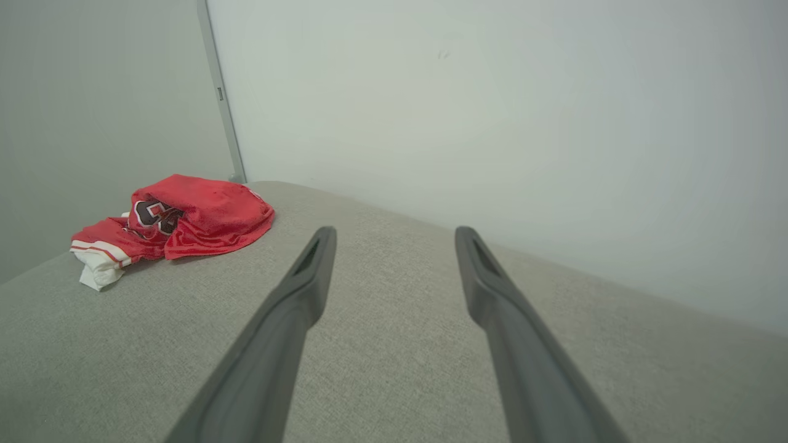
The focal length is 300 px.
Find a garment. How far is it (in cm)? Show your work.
Position in the image: (185, 215)
Endpoints: (158, 181), (180, 258)
Size in pixels = sqrt((180 - 158)^2 + (258 - 181)^2) = 80 px
True size ≈ 10.2 cm
Depth = focal length * true size / size in pixels = 300 * 10.2 / 80 = 38.2 cm
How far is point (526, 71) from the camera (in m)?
0.47
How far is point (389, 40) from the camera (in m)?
0.57
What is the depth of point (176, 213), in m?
0.40
